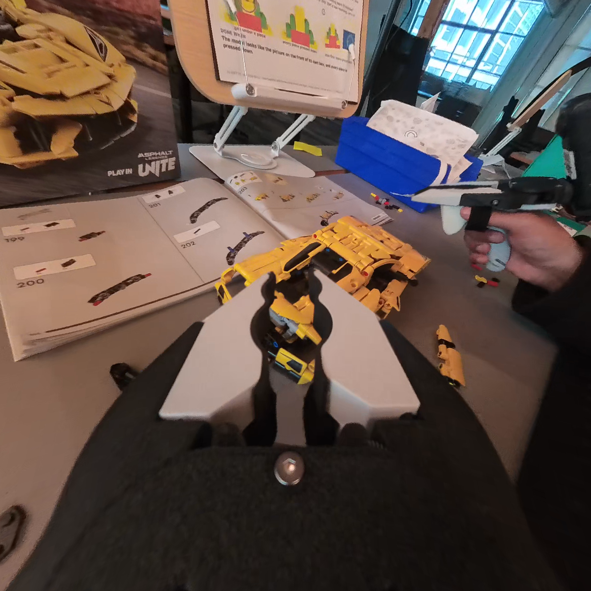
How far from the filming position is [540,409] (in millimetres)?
239

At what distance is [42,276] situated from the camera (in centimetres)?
21.1

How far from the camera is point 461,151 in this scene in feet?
1.812

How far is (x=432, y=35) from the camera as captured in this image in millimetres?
3257

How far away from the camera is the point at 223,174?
1.443ft

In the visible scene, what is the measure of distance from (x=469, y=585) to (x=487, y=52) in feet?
25.684

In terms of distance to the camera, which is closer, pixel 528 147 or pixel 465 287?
pixel 465 287

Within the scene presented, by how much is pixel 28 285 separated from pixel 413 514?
289 mm

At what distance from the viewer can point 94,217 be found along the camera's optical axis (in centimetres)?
27.9

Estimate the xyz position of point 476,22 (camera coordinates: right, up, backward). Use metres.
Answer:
(3.444, 5.200, -4.731)

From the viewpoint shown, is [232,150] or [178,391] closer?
[178,391]

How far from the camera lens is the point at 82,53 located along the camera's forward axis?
244 millimetres

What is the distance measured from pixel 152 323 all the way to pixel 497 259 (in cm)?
42.7

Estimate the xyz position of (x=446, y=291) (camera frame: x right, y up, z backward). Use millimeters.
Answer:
(214, 5, -351)

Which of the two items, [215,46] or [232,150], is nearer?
[215,46]

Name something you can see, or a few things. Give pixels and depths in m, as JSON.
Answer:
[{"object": "grey table", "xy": [80, 400], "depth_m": 0.162}, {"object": "yellow car model", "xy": [348, 255], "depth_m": 0.233}, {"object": "blue bin", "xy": [383, 160], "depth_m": 0.548}, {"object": "car box", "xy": [80, 96], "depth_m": 0.258}, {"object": "open instruction booklet", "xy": [105, 255], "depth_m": 0.245}, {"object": "wooden page stand", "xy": [200, 66], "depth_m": 0.300}]

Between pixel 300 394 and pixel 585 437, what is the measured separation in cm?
24.3

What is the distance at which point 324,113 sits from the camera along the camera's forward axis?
1.443ft
